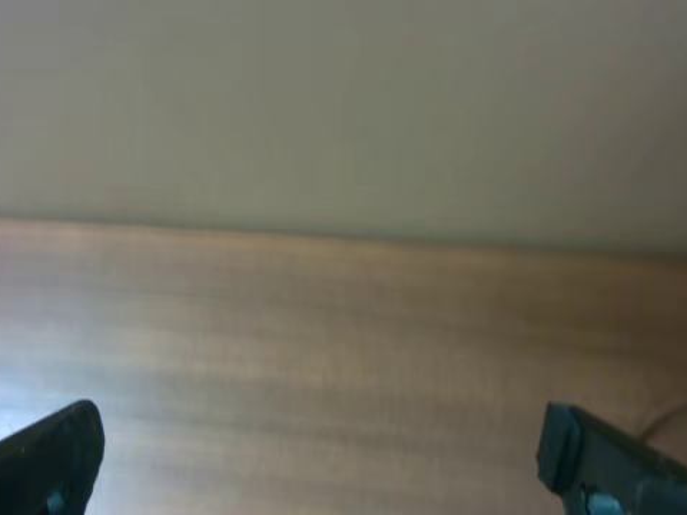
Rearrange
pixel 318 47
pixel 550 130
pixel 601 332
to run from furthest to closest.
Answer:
1. pixel 601 332
2. pixel 550 130
3. pixel 318 47

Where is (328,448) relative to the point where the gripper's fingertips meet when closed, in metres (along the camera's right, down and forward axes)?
(-0.010, 0.131, 0.308)

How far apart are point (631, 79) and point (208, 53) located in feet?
1.161

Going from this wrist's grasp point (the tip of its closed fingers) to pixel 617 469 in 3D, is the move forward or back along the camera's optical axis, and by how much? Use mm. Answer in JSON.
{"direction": "back", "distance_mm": 19}

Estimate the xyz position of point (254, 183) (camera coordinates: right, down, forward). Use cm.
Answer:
(-9.8, -8.1, 50.5)

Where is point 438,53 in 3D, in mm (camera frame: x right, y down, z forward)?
(77, -166, 379)

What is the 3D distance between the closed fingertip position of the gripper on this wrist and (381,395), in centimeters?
35.4

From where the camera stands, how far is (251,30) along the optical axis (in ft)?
1.223

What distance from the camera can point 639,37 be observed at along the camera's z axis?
1.179ft

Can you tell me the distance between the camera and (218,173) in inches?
19.56

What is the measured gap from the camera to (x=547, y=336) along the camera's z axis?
0.474 meters

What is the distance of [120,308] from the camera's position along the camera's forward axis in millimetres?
485

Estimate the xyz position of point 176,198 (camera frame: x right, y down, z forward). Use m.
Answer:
(-0.193, -0.069, 0.528)

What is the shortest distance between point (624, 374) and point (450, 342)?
0.166 m

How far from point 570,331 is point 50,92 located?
562 millimetres

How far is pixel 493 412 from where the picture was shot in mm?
426

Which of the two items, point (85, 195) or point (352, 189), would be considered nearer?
point (352, 189)

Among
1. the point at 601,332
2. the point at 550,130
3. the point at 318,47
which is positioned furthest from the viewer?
the point at 601,332

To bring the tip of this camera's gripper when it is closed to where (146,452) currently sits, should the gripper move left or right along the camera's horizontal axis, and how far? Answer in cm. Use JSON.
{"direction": "left", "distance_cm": 16.8}

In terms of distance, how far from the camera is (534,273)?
523 mm

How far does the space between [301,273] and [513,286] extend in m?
0.232

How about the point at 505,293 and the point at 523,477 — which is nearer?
the point at 523,477

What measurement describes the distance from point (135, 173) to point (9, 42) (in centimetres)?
16.0

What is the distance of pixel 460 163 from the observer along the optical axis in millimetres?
466

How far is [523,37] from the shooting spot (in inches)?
14.37

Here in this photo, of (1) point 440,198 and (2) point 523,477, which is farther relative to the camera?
(1) point 440,198

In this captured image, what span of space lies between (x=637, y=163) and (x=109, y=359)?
1.799 ft
